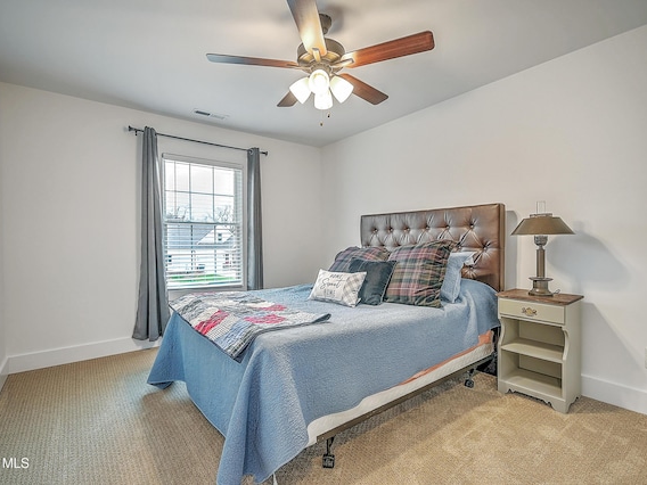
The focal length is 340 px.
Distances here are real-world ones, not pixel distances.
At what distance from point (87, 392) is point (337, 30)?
10.6ft

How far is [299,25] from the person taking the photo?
1.72m

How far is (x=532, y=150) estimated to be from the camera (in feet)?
8.91

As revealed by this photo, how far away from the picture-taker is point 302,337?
1.67 meters

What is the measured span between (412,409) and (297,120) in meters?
3.16

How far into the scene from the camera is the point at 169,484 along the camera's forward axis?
1.63 meters

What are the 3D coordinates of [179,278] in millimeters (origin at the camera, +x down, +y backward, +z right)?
(417, -3964, -1667)

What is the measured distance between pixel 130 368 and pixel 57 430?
105cm

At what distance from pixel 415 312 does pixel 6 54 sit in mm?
3547

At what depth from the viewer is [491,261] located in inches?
111

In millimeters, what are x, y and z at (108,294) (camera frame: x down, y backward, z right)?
(536, -3555, -2215)

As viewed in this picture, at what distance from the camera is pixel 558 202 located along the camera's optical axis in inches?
101

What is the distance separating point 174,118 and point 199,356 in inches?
114

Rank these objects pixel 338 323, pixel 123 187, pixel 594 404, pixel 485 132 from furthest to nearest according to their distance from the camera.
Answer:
pixel 123 187
pixel 485 132
pixel 594 404
pixel 338 323

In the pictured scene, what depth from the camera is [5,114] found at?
3.08 meters

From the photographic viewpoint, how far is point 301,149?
4.91m

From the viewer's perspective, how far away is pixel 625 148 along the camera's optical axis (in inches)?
88.7

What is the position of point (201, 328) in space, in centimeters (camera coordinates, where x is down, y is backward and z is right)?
(51, -201, -72)

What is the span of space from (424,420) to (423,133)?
2756 mm

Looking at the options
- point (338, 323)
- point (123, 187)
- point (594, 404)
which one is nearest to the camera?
point (338, 323)

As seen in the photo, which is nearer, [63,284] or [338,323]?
[338,323]

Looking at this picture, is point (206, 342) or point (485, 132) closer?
point (206, 342)
